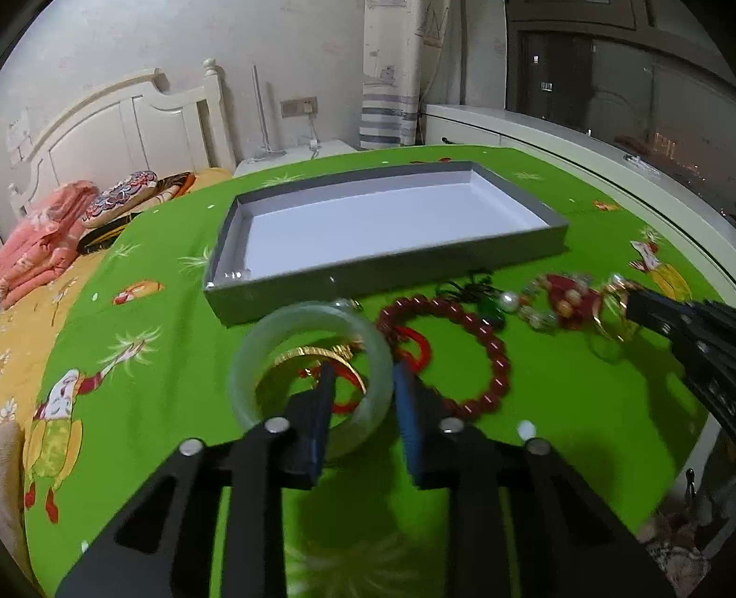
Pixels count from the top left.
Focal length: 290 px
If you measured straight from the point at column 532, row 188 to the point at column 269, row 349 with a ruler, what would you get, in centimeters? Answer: 39.1
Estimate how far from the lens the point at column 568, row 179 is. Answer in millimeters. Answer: 388
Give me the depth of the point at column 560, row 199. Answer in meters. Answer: 0.317
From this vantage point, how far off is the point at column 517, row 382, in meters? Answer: 0.140
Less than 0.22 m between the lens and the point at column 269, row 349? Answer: Yes.
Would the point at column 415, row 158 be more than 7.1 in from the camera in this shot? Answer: Yes.
